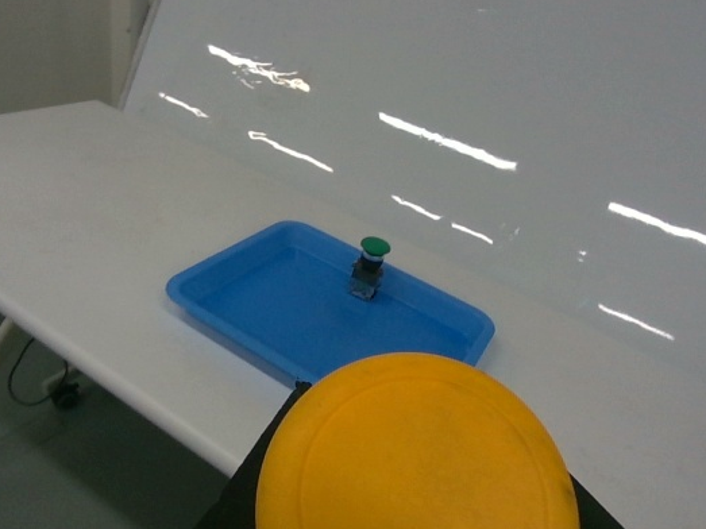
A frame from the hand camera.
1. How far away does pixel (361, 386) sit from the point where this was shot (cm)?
7.2 centimeters
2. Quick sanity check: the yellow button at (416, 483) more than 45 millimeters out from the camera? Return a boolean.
true
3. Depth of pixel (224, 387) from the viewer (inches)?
20.4 inches
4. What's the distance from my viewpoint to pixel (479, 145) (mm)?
822 millimeters
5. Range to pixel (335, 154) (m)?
0.906 meters
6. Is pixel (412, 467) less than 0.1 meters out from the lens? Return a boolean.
true
